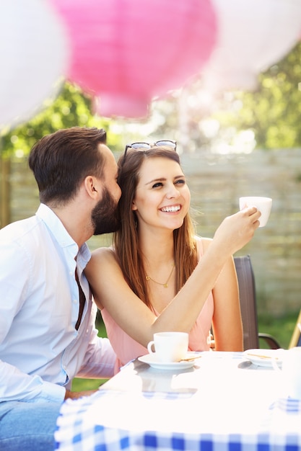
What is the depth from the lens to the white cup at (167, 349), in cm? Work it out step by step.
Edge pixels: (147, 347), (188, 347)
Physical size parallel to the image plane: about 9.1 cm
Size in pixels = 188 - 147 = 41 px
Focal length: about 1070 px
Distance from the camera = focal length * physical size / size in pixels = 1070 * 9.1 / 41 = 237.5 cm
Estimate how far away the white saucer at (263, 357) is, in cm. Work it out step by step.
Edge pixels: (243, 354), (283, 355)
Physical size parallel to the image plane: about 8.8 cm
Size in pixels = sqrt((283 - 243)^2 + (355 - 354)^2) = 40 px
Distance from the camera = focal length * physical size / size in pixels = 1070 * 8.8 / 40 = 235.4 cm
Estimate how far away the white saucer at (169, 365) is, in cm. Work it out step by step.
Edge pixels: (138, 358), (199, 358)
Physical size parallel to the image plane: about 13.4 cm
Size in pixels = 199 - 138 = 61 px
Distance from the camera = focal length * physical size / size in pixels = 1070 * 13.4 / 61 = 235.0 cm
